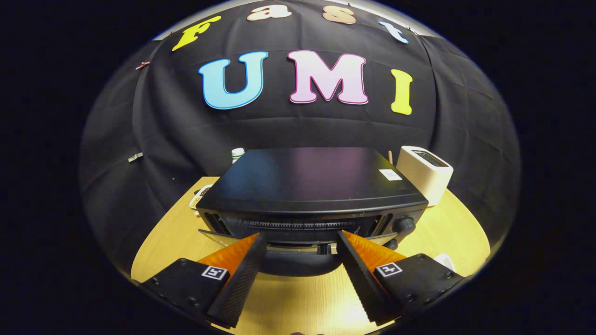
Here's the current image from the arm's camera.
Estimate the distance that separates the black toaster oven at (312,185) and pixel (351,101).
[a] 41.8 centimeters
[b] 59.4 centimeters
[b] 59.4 centimeters
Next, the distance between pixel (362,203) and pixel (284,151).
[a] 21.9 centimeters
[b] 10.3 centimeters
[a] 21.9 centimeters
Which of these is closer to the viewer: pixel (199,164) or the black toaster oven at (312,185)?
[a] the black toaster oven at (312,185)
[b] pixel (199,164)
[a] the black toaster oven at (312,185)
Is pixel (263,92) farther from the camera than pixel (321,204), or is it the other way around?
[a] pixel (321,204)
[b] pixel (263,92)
[b] pixel (263,92)
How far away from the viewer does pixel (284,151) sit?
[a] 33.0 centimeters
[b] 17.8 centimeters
[a] 33.0 centimeters
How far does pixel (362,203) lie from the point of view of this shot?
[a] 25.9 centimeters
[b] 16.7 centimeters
[b] 16.7 centimeters
